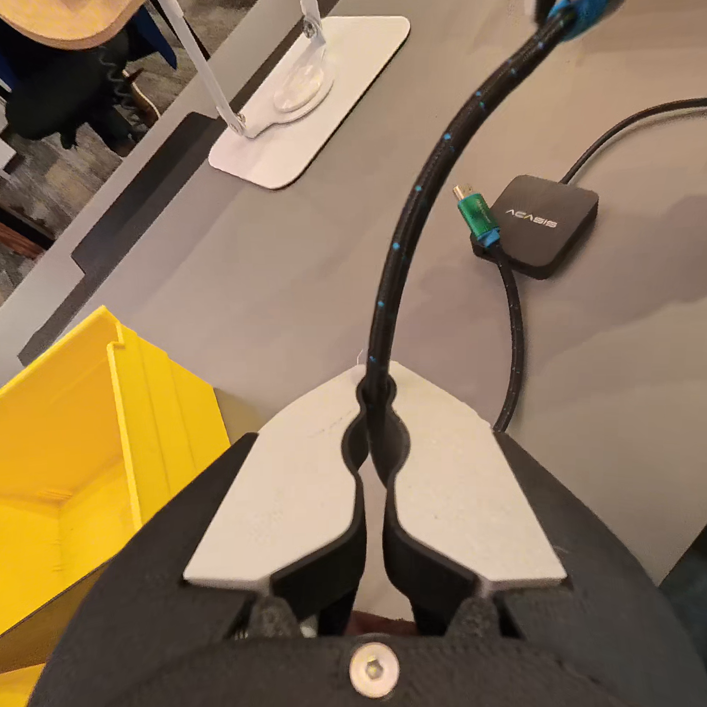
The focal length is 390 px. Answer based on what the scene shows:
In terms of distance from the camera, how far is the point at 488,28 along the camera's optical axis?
38.2 centimetres

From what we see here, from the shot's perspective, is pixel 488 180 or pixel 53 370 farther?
pixel 488 180

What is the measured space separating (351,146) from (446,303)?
21.3 cm

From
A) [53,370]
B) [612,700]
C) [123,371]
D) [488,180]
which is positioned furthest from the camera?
[488,180]

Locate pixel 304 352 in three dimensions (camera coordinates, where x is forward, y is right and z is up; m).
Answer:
(0.311, -0.037, -0.002)

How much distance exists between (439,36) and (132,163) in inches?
17.21

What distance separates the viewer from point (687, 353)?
0.19 meters

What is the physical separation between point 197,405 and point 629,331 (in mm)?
285

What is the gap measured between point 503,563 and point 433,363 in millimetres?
201

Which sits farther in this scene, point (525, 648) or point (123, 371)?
point (123, 371)

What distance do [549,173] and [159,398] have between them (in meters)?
0.30

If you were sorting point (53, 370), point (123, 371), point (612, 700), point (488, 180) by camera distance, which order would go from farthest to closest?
point (488, 180) → point (53, 370) → point (123, 371) → point (612, 700)

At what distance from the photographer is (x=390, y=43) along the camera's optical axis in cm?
43.5

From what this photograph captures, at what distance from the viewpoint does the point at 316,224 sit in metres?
0.37

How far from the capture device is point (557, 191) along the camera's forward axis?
259mm

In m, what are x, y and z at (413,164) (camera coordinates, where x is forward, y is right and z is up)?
(0.349, 0.052, 0.155)

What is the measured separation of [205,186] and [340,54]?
0.21 m

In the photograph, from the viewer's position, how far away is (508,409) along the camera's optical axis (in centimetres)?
21.4

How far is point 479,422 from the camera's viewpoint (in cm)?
9.4

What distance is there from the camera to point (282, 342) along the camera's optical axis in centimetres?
32.7

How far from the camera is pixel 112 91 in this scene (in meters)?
1.50

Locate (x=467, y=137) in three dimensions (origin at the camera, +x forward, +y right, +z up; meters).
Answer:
(0.105, 0.029, 0.054)
